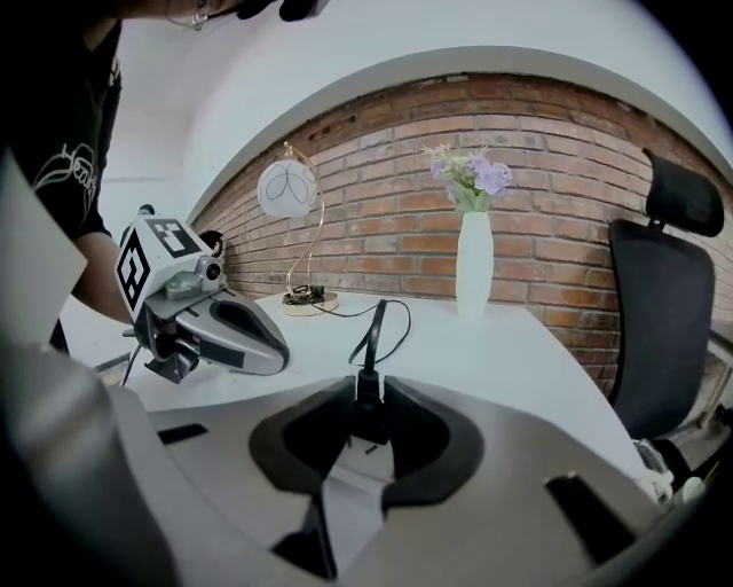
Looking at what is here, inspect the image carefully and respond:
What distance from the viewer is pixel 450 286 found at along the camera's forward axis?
1.516 feet

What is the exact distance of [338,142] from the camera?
0.514m

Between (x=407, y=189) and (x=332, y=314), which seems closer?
(x=332, y=314)

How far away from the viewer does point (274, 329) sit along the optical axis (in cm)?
16.9

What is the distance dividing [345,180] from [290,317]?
1.586 feet

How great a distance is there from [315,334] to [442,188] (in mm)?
483

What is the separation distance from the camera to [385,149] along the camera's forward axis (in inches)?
17.83

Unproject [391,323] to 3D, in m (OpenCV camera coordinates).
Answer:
(0.043, 0.060, 0.335)

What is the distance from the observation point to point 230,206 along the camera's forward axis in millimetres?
948

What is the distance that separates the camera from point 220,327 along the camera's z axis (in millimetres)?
121

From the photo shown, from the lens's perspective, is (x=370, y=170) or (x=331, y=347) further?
(x=370, y=170)

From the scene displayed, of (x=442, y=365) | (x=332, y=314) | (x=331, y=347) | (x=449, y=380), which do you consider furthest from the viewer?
(x=332, y=314)

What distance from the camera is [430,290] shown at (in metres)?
0.493

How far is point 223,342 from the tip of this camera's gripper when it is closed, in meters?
0.113

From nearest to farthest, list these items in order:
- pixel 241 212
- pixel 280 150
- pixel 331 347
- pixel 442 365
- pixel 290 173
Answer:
1. pixel 442 365
2. pixel 331 347
3. pixel 290 173
4. pixel 280 150
5. pixel 241 212

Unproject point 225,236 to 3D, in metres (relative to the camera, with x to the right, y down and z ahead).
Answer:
(-1.091, -0.427, 1.058)

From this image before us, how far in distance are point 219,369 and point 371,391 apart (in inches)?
8.16

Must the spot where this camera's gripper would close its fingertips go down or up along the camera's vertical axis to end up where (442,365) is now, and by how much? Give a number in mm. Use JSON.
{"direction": "down", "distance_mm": 38}

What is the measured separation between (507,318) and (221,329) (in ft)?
1.560

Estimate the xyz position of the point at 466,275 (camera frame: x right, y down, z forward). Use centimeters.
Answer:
(19.3, -3.4, 31.6)

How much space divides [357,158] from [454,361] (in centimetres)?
63.5

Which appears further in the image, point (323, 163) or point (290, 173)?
point (323, 163)

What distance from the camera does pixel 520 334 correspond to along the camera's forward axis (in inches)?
9.76

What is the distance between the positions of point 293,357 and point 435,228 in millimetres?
456

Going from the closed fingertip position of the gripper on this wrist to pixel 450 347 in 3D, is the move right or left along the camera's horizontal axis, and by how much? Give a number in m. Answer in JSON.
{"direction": "right", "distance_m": 0.128}

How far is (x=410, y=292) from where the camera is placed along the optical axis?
20.56 inches

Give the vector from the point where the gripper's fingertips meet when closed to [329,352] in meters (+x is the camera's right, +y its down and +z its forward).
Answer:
(-0.051, 0.034, 0.136)
